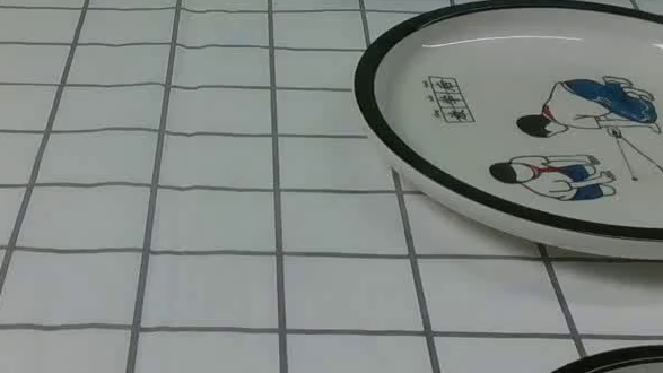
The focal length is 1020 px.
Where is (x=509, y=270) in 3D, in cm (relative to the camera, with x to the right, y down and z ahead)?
(6.2, 2.9, 35.9)

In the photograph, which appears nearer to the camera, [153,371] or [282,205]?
[153,371]

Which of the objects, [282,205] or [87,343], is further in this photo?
[282,205]

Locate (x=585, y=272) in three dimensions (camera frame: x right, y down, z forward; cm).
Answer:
(8.8, 3.0, 36.1)

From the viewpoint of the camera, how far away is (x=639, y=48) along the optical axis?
0.478m

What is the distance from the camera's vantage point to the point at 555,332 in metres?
0.334

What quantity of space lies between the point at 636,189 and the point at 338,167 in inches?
4.45

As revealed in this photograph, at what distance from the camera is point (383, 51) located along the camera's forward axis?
1.449ft

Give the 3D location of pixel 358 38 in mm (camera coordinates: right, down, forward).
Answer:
(13, -72, 498)

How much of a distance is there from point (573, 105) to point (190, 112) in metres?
0.164

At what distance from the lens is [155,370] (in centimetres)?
30.6

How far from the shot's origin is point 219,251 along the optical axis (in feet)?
1.168

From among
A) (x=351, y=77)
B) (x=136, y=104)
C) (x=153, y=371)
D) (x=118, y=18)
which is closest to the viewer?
(x=153, y=371)

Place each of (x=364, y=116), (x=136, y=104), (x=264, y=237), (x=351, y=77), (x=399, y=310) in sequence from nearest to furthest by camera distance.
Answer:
1. (x=399, y=310)
2. (x=264, y=237)
3. (x=364, y=116)
4. (x=136, y=104)
5. (x=351, y=77)

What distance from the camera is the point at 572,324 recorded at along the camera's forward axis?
33.8 centimetres

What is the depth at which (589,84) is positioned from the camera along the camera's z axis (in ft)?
1.511

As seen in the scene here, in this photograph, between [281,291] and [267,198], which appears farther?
[267,198]

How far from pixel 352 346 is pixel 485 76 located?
18.2 cm

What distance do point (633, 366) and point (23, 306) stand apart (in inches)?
7.41

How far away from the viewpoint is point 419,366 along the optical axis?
0.316 metres

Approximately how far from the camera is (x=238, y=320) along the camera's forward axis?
32.7 cm

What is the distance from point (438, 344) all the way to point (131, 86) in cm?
19.7

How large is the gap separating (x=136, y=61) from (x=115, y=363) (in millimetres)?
194
